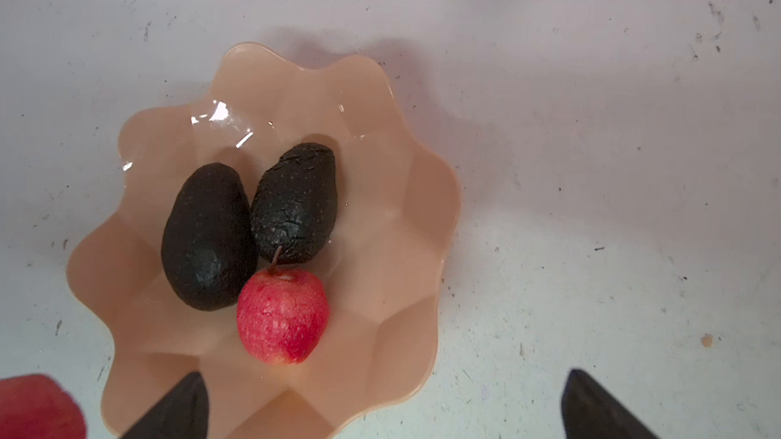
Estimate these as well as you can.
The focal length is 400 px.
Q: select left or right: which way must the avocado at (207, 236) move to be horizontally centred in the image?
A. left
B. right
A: B
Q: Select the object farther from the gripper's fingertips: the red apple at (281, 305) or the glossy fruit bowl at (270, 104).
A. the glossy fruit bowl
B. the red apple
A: A
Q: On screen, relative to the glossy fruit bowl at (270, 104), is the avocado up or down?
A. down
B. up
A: A
